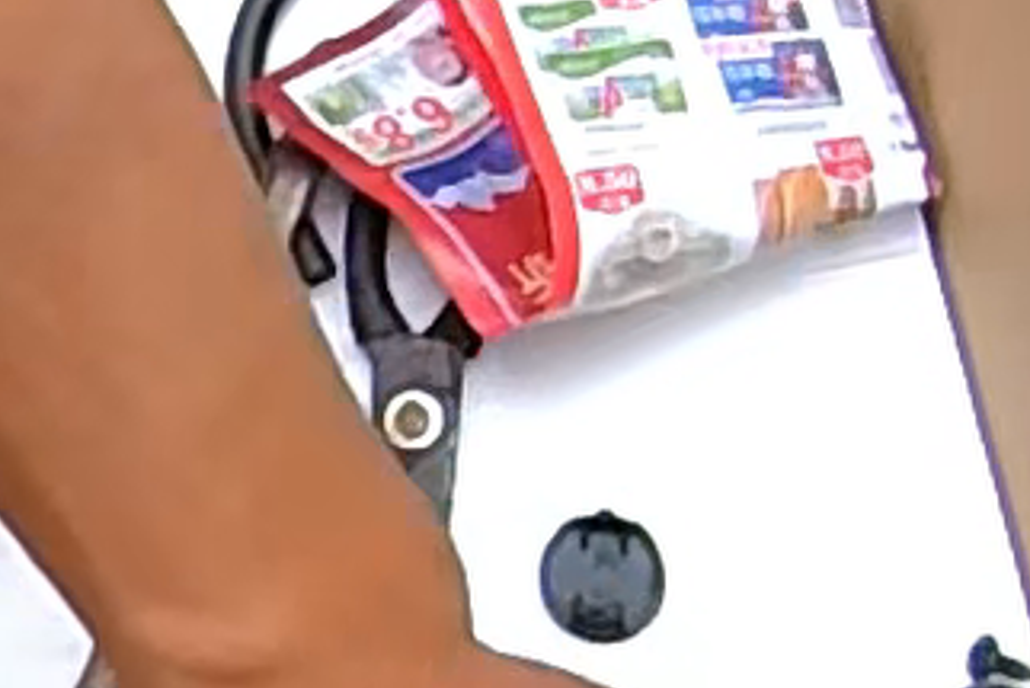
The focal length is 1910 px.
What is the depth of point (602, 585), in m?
0.412
